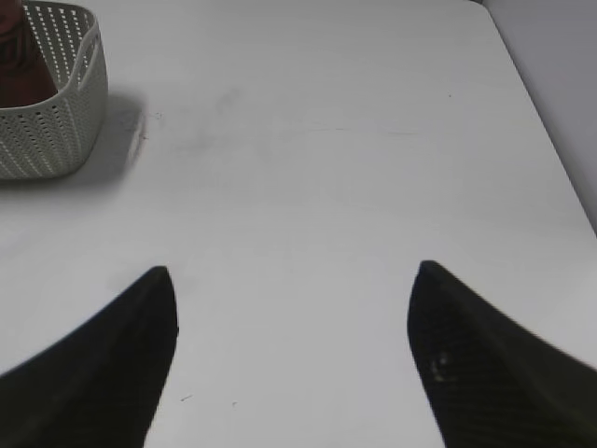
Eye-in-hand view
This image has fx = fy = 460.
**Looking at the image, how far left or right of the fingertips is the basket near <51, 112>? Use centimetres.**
left: 17.2 cm

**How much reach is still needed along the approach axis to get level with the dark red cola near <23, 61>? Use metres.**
roughly 0.262 m

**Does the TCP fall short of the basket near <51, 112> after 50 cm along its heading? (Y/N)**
N

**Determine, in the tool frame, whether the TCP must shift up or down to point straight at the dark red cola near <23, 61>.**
up

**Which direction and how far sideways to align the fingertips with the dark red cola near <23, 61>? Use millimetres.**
left: 197 mm

